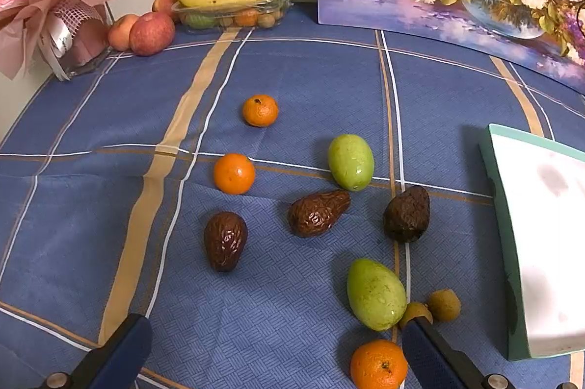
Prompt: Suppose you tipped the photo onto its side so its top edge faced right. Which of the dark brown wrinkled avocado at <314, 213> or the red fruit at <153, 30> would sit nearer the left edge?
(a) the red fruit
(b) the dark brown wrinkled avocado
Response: (b)

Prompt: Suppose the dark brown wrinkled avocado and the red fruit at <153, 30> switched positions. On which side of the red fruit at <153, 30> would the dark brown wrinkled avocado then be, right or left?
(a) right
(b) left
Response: (b)

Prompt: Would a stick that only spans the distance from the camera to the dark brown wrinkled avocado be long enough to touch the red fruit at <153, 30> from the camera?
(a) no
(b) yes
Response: (a)

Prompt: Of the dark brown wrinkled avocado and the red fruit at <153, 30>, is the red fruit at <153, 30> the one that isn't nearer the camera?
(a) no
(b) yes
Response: (b)

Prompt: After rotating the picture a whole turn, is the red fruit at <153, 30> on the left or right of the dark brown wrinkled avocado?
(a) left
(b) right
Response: (a)

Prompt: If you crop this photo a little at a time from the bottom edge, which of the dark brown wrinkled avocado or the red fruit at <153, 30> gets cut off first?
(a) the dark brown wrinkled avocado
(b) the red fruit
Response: (a)

